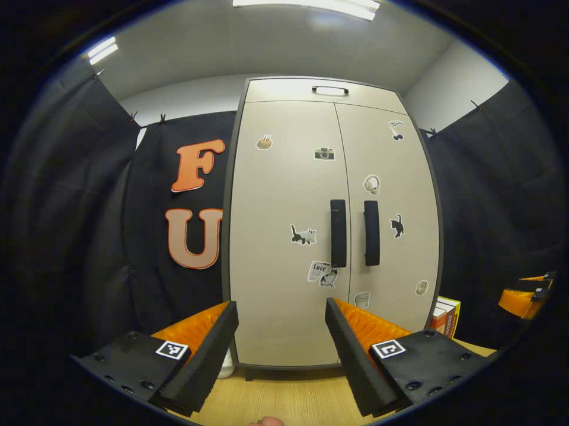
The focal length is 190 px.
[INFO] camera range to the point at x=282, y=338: 332 mm
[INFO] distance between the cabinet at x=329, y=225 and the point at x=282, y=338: 304 mm
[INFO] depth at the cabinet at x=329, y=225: 375 mm
